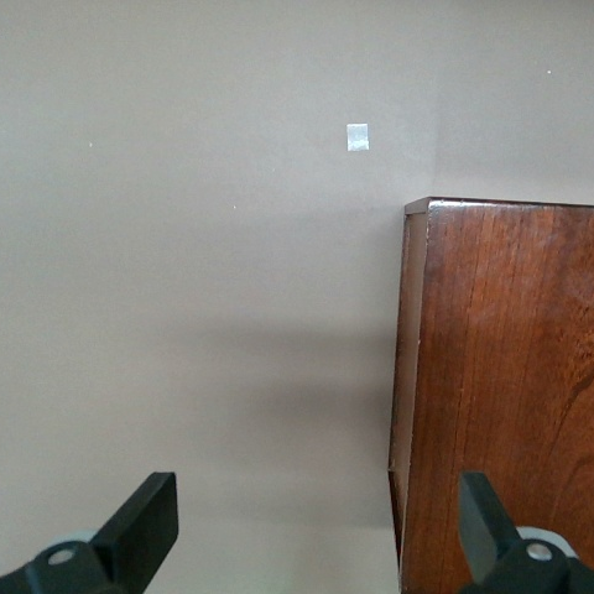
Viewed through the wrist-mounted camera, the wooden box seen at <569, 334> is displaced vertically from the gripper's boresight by 18 millimetres up.
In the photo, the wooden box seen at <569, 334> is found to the right of the gripper.
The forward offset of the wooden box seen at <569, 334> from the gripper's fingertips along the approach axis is 215 millimetres.
